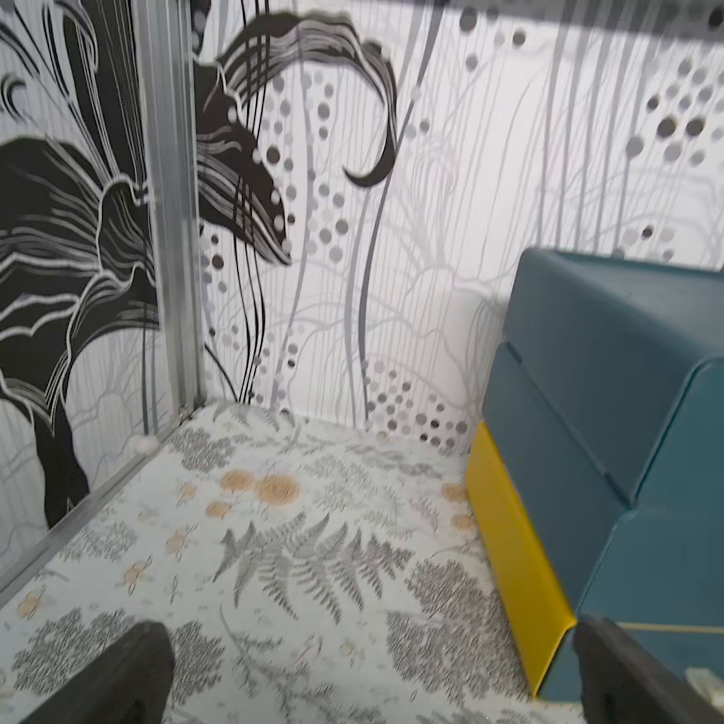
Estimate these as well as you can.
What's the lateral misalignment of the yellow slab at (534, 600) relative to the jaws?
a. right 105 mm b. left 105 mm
a

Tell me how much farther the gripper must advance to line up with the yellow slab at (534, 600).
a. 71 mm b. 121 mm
b

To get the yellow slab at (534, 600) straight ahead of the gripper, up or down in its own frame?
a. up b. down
b

